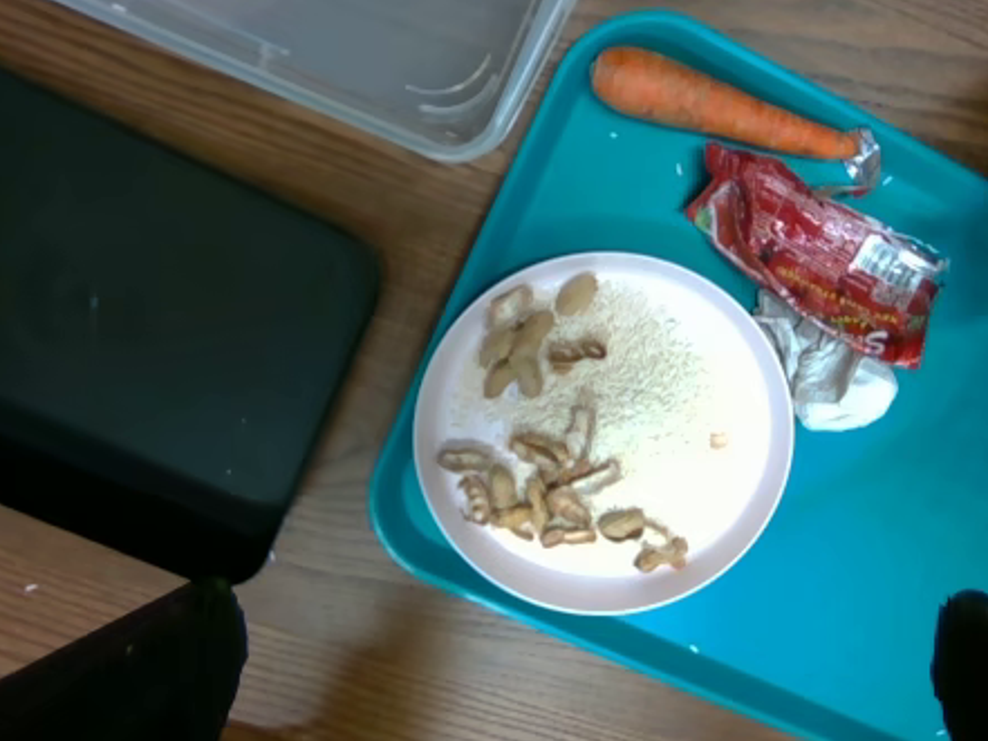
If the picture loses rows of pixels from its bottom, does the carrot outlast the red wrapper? yes
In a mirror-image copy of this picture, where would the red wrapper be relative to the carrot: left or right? left
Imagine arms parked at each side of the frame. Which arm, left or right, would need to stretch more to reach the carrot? left
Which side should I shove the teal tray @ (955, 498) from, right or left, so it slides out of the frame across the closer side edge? left
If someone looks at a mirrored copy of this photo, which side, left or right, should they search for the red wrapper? left
